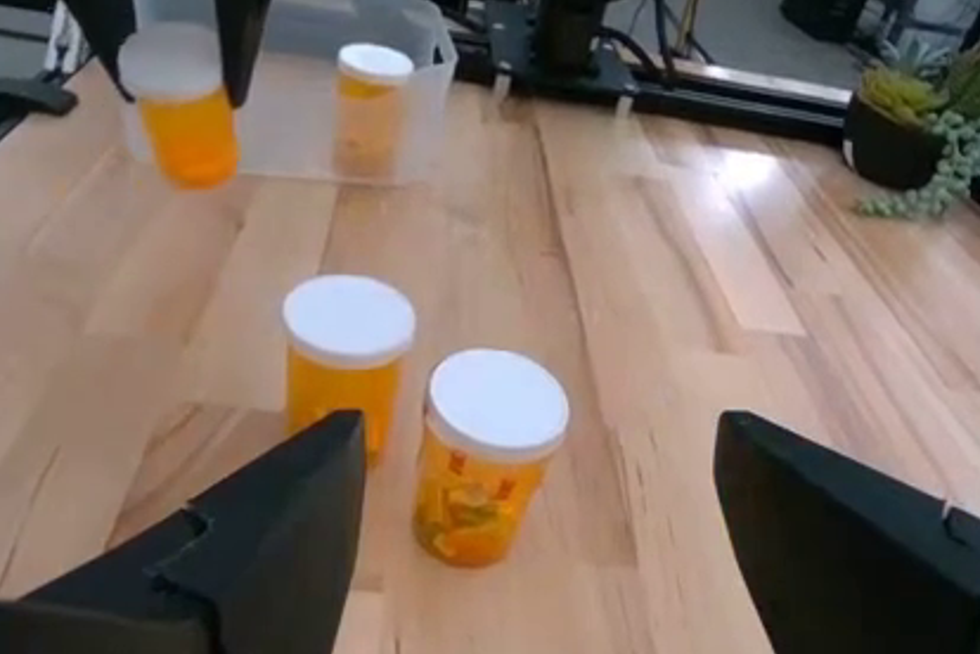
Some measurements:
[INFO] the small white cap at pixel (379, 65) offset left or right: left: 2.7 inches
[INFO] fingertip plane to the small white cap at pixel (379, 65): 14.6 inches
